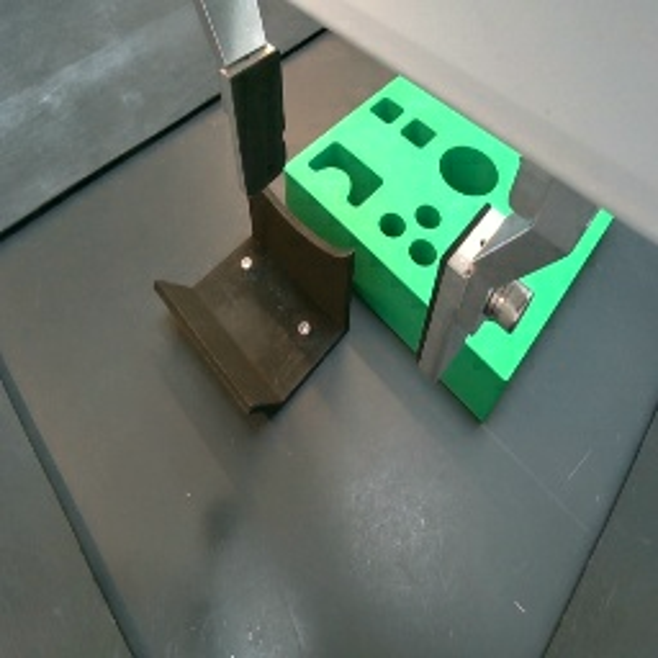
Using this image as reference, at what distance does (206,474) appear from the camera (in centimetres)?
29.1

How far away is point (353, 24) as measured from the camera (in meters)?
0.087

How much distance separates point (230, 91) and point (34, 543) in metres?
0.242

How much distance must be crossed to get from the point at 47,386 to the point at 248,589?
20.5 centimetres

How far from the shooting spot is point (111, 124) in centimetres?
42.9

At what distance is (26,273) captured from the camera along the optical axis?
1.214ft

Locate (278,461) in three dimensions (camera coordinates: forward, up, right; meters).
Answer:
(0.295, -0.073, -0.031)

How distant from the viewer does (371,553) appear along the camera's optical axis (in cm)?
26.8

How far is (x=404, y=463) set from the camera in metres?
0.295

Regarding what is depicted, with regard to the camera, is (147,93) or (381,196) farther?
(147,93)

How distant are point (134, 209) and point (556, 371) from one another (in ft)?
1.344

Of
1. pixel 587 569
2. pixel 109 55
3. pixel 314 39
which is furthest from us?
pixel 314 39

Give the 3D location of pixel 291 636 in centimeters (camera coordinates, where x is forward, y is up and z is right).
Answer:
(24.7, -14.3, -1.9)

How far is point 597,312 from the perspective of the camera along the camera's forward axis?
0.355 m

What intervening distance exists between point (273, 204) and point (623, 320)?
0.315 metres

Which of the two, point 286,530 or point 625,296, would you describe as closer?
point 286,530

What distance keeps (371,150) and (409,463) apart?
0.214m

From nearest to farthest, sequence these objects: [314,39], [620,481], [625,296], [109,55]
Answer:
[620,481] → [625,296] → [109,55] → [314,39]

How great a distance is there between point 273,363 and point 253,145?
18.7 cm

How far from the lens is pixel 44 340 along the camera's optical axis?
1.110 ft

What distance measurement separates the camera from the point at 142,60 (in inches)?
17.48

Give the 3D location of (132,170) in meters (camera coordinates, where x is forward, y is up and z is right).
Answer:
(0.432, 0.129, -0.205)

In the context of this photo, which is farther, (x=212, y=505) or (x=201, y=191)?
(x=201, y=191)
